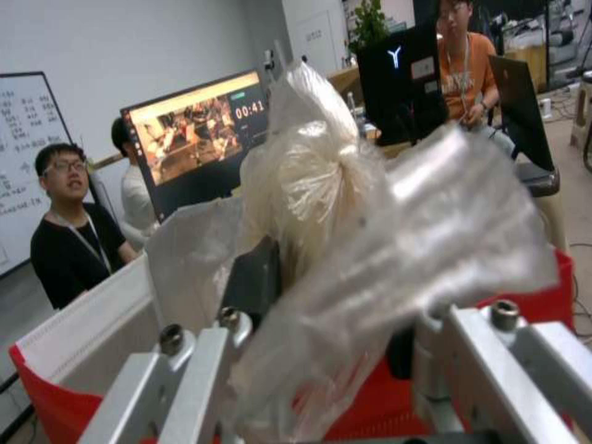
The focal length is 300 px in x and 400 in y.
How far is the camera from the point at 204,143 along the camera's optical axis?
1304 mm

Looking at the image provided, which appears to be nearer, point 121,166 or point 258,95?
point 258,95

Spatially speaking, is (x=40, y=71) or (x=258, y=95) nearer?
(x=258, y=95)

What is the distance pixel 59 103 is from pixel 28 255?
0.90 m

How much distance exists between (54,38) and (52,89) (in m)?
0.33

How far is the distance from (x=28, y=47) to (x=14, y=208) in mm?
912

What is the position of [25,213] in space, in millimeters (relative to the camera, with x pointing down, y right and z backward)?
(-55, -1705, -1882)

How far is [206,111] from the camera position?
50.86 inches

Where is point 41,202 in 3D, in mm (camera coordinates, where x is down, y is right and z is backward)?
(-111, -1688, -1981)

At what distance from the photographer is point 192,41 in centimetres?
384.2

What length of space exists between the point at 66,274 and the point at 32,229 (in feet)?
2.68

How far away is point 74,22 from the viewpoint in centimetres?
242.4

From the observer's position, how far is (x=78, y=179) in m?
1.46

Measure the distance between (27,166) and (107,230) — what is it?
2.501ft

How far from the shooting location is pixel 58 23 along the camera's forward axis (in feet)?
7.57

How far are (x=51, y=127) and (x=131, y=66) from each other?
1.03 metres

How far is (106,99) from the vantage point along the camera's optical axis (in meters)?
2.60

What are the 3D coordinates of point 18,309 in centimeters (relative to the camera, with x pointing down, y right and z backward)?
(42.1, -182.9, -197.1)

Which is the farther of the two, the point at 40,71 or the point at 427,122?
the point at 40,71

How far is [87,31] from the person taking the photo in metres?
2.52

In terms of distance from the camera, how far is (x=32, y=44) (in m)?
2.13
